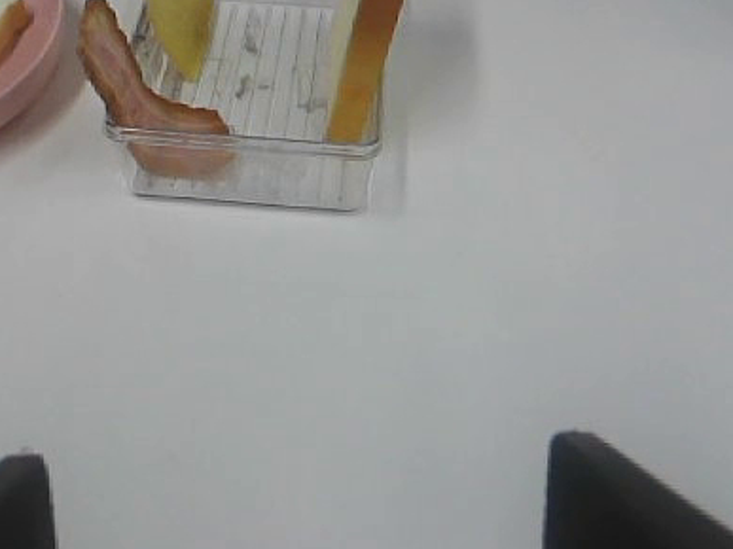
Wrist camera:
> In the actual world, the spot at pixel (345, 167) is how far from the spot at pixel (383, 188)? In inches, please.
roughly 1.6 in
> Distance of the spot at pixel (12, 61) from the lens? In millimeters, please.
Its depth is about 519 mm.
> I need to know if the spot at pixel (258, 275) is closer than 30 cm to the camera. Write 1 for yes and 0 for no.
0
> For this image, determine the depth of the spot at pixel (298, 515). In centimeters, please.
Maybe 36.8 cm.
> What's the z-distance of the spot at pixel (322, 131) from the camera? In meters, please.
0.509 m or so.
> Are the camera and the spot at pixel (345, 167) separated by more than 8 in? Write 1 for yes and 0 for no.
1
